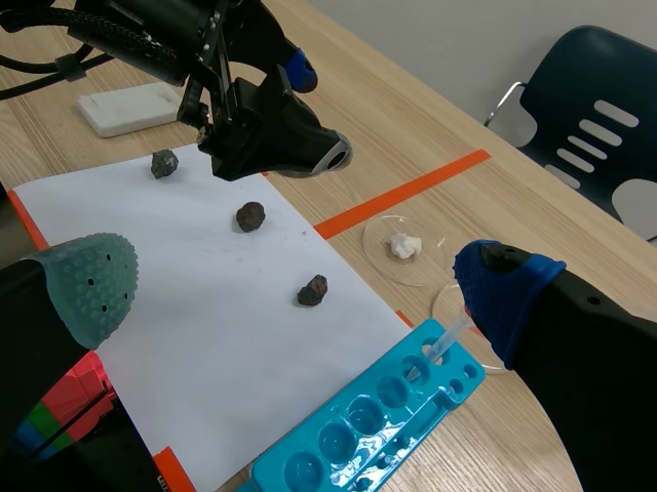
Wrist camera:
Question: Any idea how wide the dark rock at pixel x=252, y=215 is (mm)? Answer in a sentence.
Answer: I'd estimate 28 millimetres.

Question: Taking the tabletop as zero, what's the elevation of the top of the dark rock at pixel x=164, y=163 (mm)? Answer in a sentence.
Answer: It reaches 22 millimetres.

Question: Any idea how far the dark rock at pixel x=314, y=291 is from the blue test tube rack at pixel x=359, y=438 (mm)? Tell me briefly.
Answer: Just about 134 millimetres.

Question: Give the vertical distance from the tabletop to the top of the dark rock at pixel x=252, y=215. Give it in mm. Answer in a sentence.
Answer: It reaches 22 millimetres.

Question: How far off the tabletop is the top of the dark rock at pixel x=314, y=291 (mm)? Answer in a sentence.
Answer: Its top is 22 millimetres up.

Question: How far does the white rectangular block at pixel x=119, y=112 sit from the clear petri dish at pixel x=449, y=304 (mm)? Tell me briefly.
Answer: Just about 393 millimetres.

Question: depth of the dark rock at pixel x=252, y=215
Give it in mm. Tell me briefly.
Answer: Approximately 364 millimetres.

